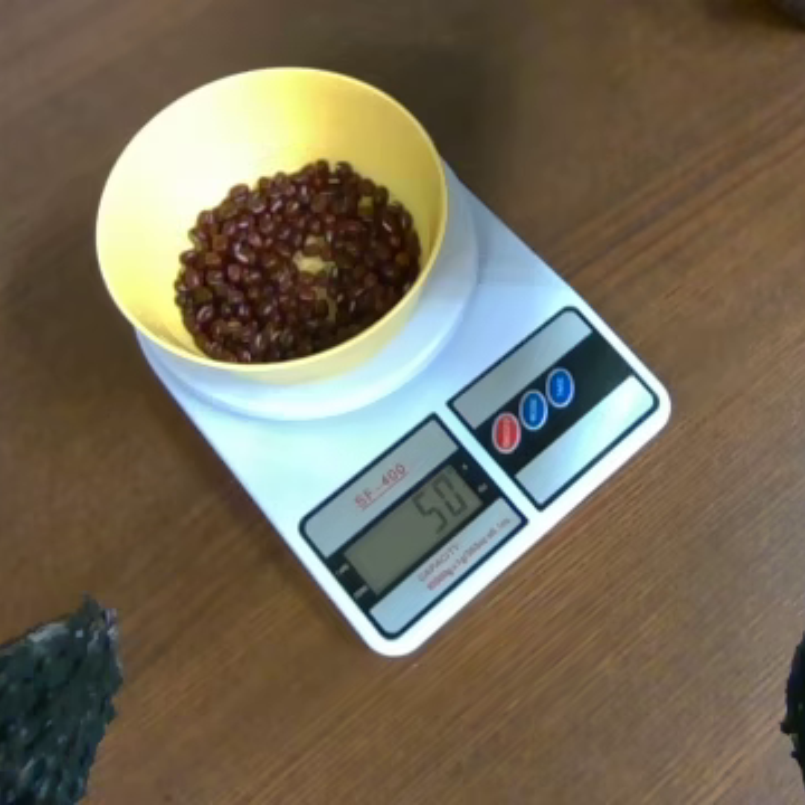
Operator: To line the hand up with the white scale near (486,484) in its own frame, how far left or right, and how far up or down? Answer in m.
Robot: 0.009 metres right; 0.078 metres down.
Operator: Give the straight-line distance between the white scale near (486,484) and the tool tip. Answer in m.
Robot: Around 0.184 metres.
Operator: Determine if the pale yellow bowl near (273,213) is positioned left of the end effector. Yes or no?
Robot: Yes.
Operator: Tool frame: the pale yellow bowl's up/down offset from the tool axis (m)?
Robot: 0.013 metres up.
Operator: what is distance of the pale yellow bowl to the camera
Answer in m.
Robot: Around 0.289 metres.
